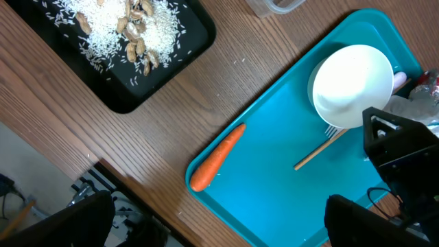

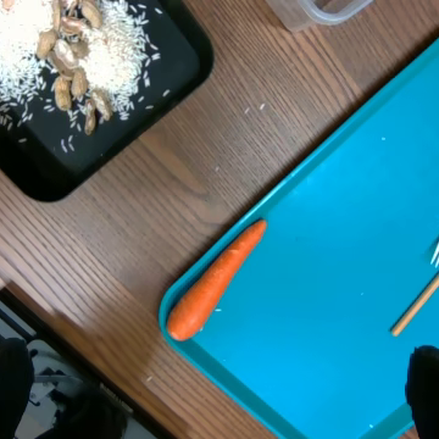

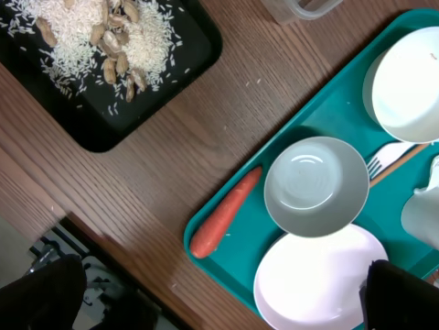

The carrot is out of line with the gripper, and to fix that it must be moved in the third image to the right.
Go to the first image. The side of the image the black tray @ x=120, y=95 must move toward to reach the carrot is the right.
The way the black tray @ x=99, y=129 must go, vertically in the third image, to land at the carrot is down.
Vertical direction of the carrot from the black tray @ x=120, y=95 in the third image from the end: down
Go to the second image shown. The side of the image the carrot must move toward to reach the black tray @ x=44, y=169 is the left.
